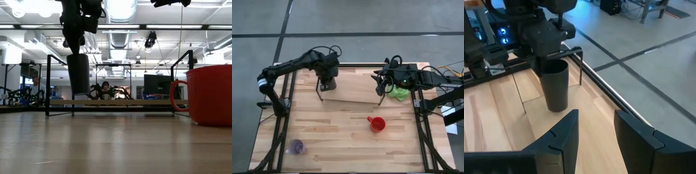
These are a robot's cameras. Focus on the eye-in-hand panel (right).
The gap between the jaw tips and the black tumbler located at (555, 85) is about 31 cm.
